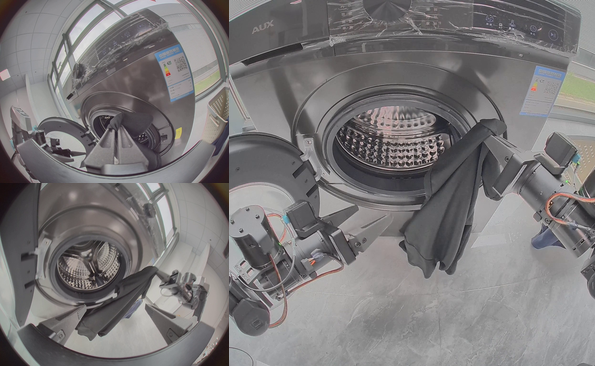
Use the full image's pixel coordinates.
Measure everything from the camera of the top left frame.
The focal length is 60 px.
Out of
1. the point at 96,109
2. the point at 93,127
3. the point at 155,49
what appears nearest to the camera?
the point at 155,49

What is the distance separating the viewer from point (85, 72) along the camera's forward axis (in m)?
0.188

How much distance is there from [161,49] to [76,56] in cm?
179.6

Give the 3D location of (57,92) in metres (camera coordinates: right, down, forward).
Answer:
(-2.674, 0.033, 2.256)

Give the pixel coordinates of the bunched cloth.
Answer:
(133, 121)

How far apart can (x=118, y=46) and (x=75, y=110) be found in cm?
40.8

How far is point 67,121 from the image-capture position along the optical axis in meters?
0.286

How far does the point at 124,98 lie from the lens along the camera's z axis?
166 mm

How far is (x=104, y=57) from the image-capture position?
14.2 cm

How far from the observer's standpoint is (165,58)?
0.092 meters

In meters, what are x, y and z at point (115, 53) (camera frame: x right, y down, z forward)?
(0.001, -0.086, 0.127)

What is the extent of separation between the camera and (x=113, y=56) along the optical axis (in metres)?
0.131

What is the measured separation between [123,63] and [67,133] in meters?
0.457

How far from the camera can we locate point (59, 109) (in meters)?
2.430

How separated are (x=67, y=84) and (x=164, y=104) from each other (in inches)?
16.70

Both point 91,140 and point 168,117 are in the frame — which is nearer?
point 168,117

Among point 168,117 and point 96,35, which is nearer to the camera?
point 168,117

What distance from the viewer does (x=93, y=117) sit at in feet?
0.859
